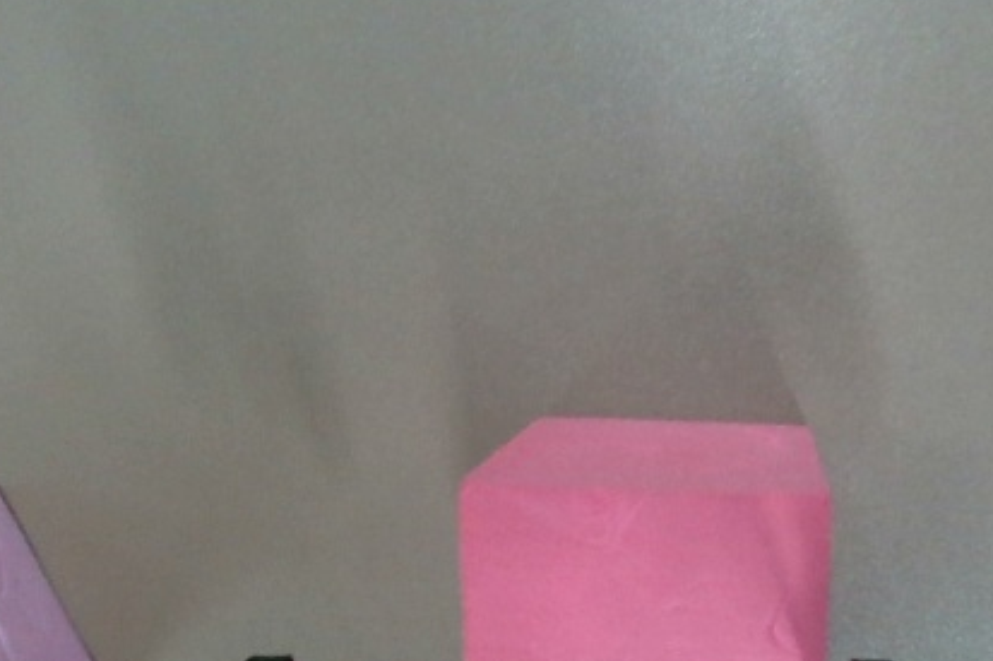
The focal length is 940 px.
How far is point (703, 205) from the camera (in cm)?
19.7
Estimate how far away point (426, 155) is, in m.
0.203
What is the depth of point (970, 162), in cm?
19.0
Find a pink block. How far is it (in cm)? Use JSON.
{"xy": [647, 561], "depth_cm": 14.6}
